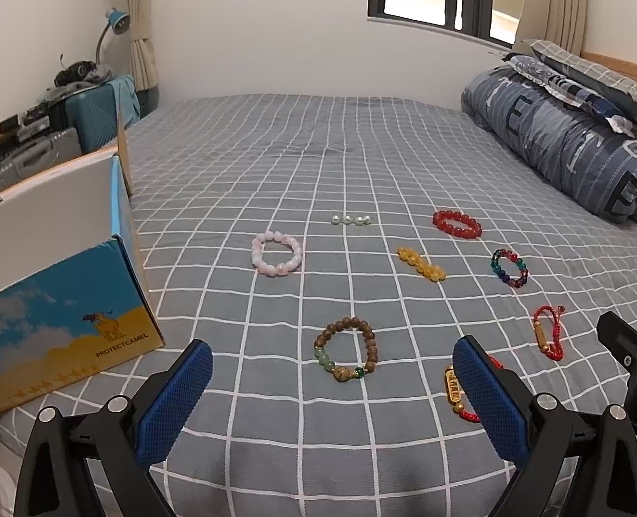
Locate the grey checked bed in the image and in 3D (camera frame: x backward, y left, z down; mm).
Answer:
(335,148), at (-719, -41, -281)

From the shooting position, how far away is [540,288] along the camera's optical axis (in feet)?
0.97

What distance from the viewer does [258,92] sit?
44.18 inches

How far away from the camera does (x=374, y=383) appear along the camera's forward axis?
20.8cm

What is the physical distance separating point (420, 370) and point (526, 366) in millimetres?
108

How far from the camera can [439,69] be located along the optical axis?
3.318ft

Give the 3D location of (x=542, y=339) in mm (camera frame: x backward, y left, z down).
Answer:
(-227, -225, 82)

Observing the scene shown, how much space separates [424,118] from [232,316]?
1.05m

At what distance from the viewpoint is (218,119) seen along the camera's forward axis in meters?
0.93

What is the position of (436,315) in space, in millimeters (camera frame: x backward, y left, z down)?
(-265, -113, 55)

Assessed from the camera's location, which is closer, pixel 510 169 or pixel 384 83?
pixel 510 169

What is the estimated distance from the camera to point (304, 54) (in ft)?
3.34

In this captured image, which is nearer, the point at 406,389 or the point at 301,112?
the point at 406,389

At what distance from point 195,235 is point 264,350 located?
0.20 meters

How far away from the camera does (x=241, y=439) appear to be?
0.17 meters

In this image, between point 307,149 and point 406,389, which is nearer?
point 406,389

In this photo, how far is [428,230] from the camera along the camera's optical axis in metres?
0.39

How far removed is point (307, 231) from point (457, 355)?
29.6cm
